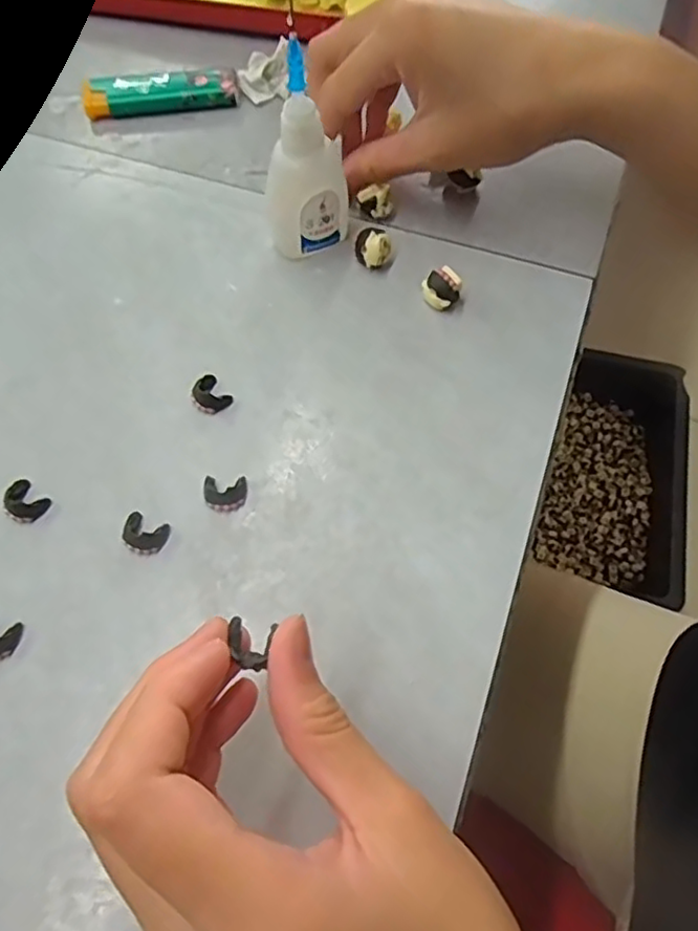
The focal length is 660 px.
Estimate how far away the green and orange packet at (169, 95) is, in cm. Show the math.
Edges: (82, 100), (238, 87)
Actual size ~ 8.3 cm
Size in pixels = sqrt((238 - 82)**2 + (100 - 87)**2) = 157 px
Depth = focal length * actual size / size in pixels = 660 * 8.3 / 157 = 34.9 cm
